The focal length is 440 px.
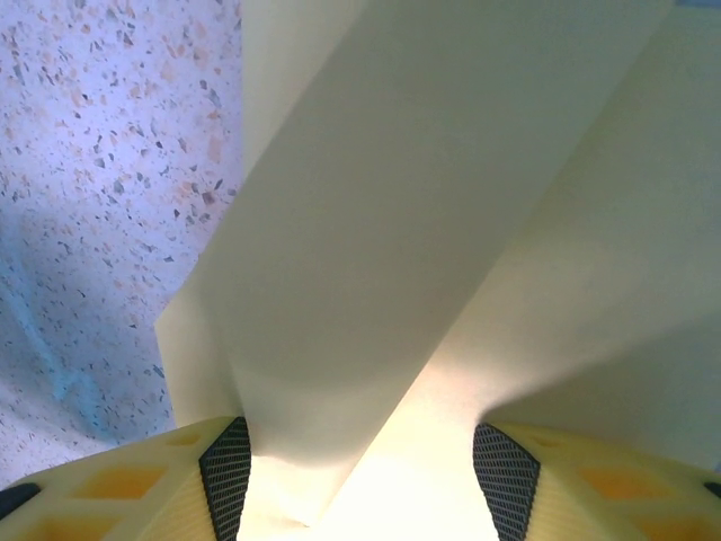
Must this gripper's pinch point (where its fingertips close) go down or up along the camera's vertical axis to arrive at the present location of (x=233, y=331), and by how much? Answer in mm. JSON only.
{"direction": "up", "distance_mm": 22}

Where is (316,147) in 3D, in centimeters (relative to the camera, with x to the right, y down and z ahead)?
(-0.8, -2.2, 7.7)

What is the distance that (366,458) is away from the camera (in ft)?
0.339

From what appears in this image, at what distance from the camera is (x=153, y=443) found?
7.6 cm

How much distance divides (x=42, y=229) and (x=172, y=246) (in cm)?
5.5

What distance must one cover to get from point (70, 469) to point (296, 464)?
0.166 ft

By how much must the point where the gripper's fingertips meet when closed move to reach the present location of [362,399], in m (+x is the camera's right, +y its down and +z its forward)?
(-0.001, -0.008, 0.001)

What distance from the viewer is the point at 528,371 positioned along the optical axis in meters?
0.078

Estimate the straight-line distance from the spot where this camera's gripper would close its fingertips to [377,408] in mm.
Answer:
6

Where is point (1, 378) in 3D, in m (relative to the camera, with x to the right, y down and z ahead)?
(-0.162, 0.046, 0.196)

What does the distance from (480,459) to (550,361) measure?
0.032 metres

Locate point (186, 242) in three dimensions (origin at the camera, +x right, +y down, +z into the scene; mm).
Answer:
(-42, -8, 105)

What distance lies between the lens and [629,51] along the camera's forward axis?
0.179 ft

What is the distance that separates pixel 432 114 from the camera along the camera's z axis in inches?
2.61

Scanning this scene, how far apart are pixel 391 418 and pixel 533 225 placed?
0.052 metres

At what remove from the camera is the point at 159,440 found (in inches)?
3.04

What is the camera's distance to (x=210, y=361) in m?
0.100

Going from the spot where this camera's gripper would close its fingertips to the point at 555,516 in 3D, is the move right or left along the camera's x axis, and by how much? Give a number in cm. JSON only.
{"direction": "right", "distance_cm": 2.6}

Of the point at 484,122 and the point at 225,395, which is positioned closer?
the point at 484,122

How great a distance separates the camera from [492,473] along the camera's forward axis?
90mm

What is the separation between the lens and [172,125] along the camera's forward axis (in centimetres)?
9.2

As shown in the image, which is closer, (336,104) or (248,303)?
(336,104)

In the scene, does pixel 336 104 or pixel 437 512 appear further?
pixel 437 512

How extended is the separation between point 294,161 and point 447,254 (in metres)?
0.032

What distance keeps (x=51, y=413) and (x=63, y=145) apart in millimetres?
134
